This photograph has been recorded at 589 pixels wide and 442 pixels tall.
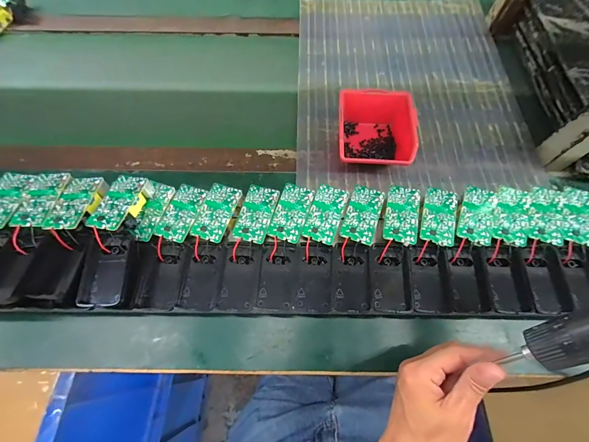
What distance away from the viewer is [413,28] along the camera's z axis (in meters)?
0.608

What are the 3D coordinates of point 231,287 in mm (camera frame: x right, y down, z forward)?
(-76, 80, 351)

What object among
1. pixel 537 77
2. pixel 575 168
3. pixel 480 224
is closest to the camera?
pixel 480 224

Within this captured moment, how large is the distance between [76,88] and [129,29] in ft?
0.556

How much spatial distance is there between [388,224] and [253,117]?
36.5 cm

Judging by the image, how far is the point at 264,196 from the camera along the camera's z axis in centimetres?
37.7

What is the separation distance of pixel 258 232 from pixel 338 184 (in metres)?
0.170

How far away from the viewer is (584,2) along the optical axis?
546 millimetres

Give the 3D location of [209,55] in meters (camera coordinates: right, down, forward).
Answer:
(-0.176, -0.344, 0.607)

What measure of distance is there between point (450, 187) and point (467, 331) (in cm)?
21.2

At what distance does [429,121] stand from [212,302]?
1.512ft

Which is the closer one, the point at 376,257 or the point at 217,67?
the point at 376,257

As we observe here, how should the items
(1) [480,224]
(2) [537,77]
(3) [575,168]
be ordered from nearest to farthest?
(1) [480,224] → (3) [575,168] → (2) [537,77]

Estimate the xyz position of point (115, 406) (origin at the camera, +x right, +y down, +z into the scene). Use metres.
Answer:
(-0.311, 0.321, 0.507)

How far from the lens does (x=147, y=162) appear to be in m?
0.485

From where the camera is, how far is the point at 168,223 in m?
0.360

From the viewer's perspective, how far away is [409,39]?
1.955 ft

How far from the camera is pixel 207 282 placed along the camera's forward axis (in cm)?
35.4

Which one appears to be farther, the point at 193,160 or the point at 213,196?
the point at 193,160

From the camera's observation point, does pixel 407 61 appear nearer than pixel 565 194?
No

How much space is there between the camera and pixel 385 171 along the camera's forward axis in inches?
18.68

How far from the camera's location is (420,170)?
0.477m

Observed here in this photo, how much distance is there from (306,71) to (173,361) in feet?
1.750
